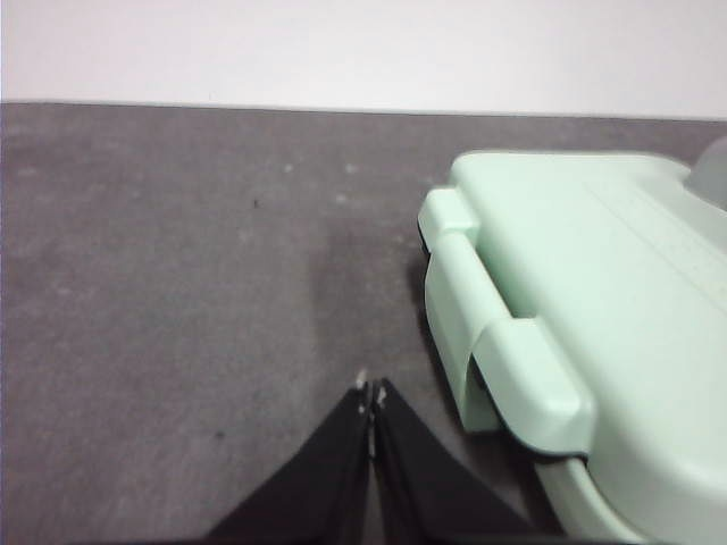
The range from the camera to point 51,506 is 8.4 in.
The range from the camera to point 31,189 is 17.5 in.
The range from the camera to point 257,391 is 10.8 in.
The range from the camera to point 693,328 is 7.8 in.
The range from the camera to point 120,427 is 9.8 in.
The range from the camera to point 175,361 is 11.3 in.
